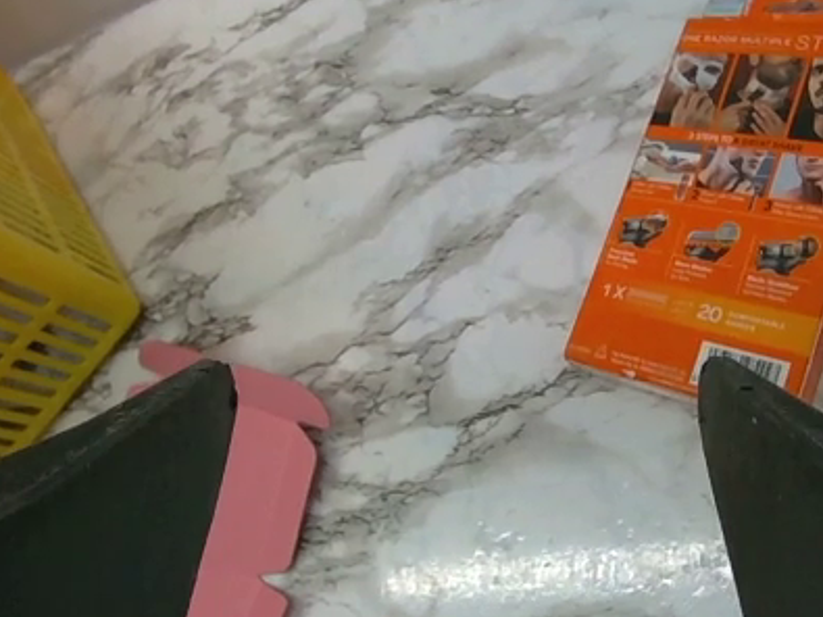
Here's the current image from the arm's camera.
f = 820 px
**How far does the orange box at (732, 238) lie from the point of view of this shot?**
13.2in

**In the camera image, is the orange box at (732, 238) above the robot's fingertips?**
yes

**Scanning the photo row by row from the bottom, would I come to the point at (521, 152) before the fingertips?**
no

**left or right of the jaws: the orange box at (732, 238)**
right

